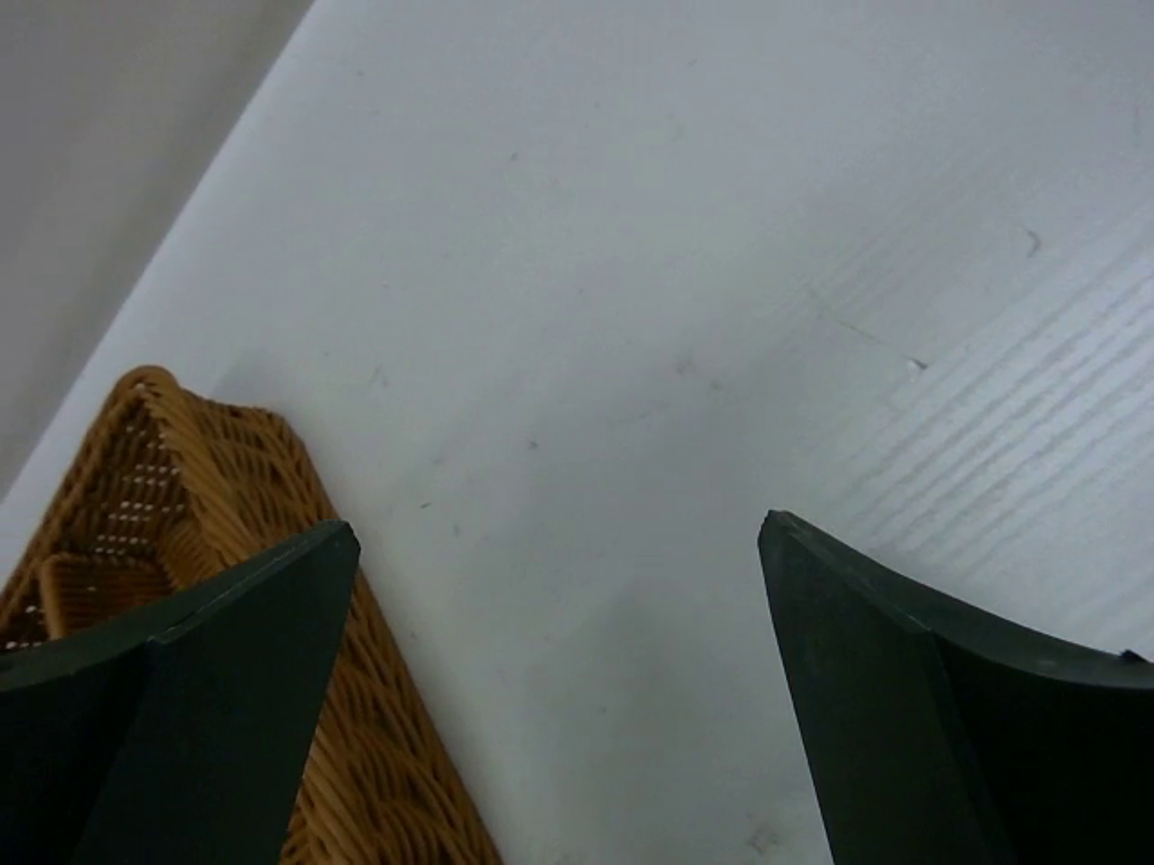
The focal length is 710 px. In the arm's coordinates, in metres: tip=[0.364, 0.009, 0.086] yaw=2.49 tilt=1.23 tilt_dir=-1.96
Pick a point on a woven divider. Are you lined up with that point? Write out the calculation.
Woven divider: at (379, 779)
Going straight down, the gripper lands at: (705, 554)
Error right in the picture ~ -0.093 m
Error up in the picture ~ -0.062 m
Picture right, in the arm's axes = (cos(yaw), sin(yaw)) = (cos(2.49), sin(2.49)) = (-0.795, 0.606)
Picture up, in the arm's axes = (-sin(yaw), cos(yaw)) = (-0.606, -0.795)
Move = error right * picture right + error up * picture up = -0.093 * (-0.795, 0.606) + (-0.062) * (-0.606, -0.795) = (0.112, -0.007) m
New position = tip + move = (0.364, 0.009) + (0.112, -0.007) = (0.476, 0.002) m
Length of the move = sqrt(0.112**2 + (-0.007)**2) = 0.112 m
Lined up (within 0.02 m)? 0.112 >= 0.02, so no
